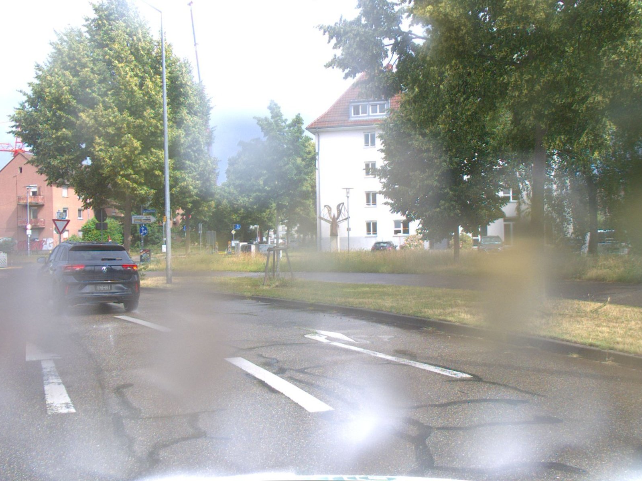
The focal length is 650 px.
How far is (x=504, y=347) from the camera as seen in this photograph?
921cm

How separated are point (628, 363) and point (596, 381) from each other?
54.2 inches

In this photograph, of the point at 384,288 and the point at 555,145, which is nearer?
the point at 555,145

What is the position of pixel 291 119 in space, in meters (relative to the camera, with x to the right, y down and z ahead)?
(-0.94, -3.66, 20.58)

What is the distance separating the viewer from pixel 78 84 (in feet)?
81.7

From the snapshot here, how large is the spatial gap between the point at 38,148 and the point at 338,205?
115 feet

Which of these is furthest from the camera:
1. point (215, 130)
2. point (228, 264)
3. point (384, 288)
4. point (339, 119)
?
point (339, 119)

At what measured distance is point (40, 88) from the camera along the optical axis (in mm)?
25258

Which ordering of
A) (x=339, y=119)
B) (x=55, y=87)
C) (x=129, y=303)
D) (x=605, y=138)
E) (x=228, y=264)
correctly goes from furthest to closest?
(x=339, y=119) → (x=228, y=264) → (x=55, y=87) → (x=129, y=303) → (x=605, y=138)

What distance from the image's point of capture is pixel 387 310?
13.4m

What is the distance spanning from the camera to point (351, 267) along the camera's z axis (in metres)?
27.6

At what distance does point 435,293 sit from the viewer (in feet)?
54.9

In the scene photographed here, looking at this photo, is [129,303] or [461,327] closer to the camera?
[461,327]

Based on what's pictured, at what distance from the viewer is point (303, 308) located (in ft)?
51.0

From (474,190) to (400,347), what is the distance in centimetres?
1671

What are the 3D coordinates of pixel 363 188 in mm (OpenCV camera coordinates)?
(4097, -4719, 62344)

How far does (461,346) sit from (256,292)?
9562 millimetres

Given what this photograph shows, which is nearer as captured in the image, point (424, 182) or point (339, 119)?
point (424, 182)

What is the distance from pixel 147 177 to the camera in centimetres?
2543

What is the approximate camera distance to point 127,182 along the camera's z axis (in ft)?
79.1

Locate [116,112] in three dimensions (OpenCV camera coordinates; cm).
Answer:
(-765, -459, 2415)

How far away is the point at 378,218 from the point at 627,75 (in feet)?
171

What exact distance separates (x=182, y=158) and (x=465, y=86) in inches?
607
